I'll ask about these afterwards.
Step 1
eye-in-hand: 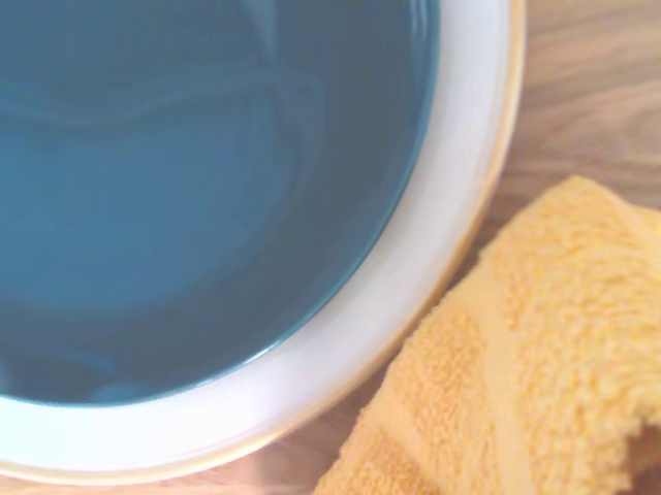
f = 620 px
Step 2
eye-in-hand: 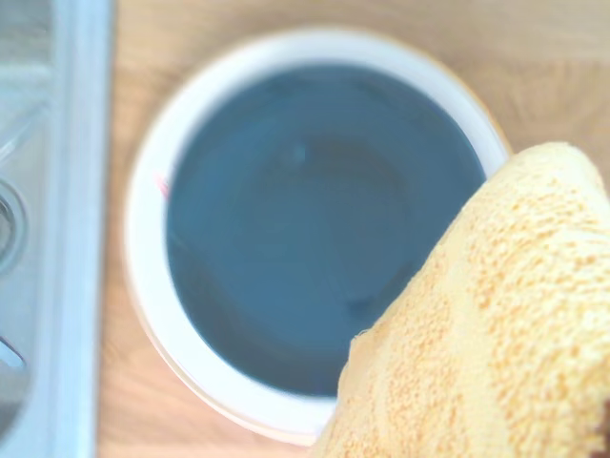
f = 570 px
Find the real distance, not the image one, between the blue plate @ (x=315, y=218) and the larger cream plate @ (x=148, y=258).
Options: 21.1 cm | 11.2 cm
11.2 cm

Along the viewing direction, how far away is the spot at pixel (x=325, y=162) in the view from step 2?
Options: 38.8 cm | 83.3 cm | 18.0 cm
38.8 cm

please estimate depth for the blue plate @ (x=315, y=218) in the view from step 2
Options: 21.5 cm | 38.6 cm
38.6 cm

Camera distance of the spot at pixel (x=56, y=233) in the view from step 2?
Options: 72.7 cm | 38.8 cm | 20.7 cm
38.8 cm

